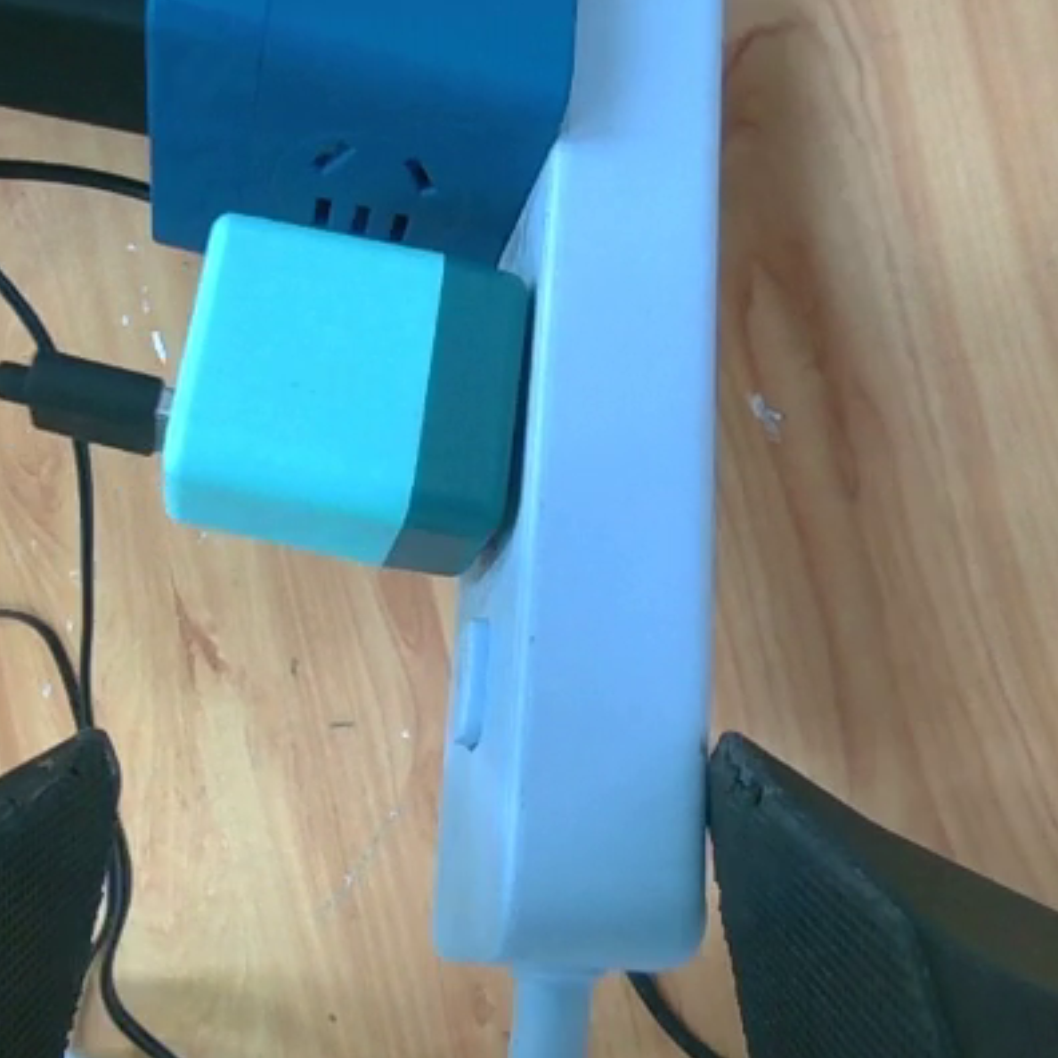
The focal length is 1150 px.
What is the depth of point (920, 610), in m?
0.21
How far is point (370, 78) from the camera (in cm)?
16.5
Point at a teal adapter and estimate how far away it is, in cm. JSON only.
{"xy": [343, 420], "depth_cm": 16.7}
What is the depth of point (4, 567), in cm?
32.1
